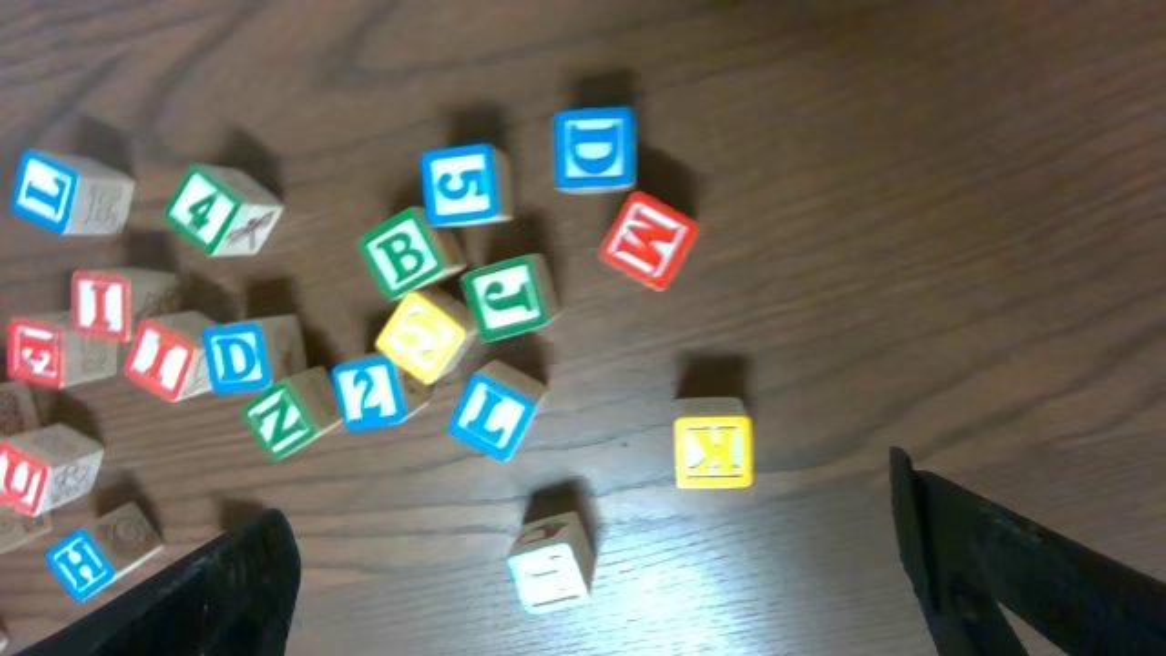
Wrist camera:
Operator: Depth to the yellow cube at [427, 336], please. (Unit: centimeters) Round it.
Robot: ~25 centimeters
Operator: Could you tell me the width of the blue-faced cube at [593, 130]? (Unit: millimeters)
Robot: ~31 millimeters
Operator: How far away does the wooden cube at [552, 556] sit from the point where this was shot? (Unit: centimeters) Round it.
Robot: ~26 centimeters
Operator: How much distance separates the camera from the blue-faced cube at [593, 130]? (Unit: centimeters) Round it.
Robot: ~23 centimeters
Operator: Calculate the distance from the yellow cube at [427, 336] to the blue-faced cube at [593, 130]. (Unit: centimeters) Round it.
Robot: ~11 centimeters
